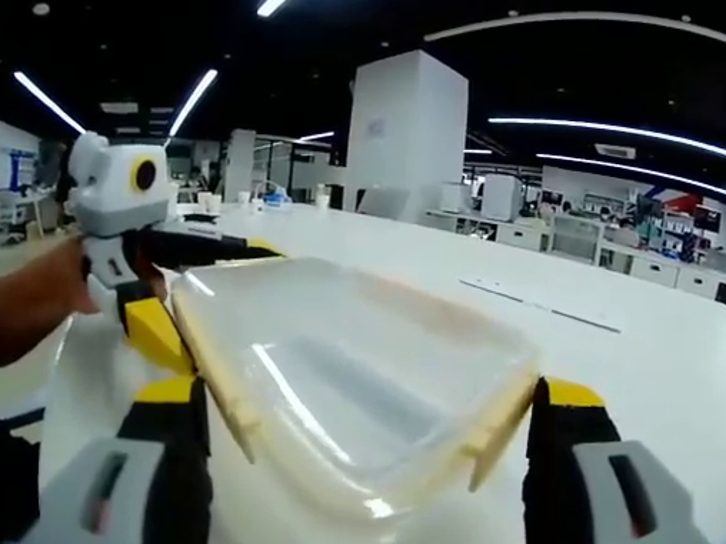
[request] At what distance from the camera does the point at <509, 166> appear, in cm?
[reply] That's 504.9 centimeters.
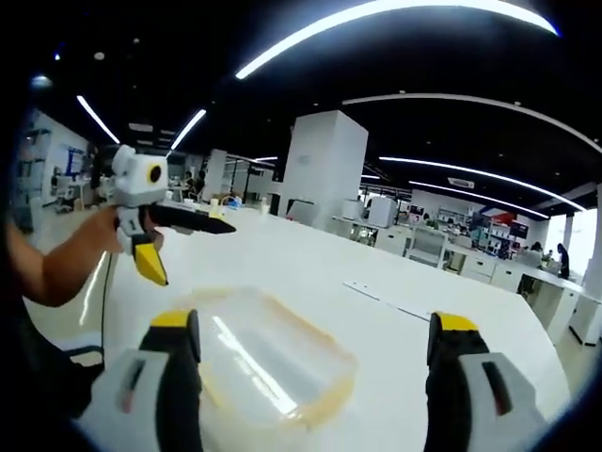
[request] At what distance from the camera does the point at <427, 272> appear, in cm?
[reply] That's 76.4 centimeters.
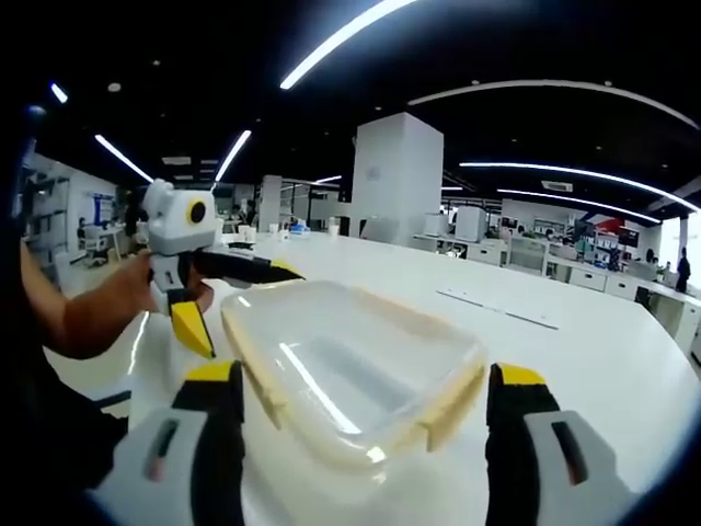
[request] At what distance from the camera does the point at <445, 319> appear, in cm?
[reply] That's 36.7 centimeters.
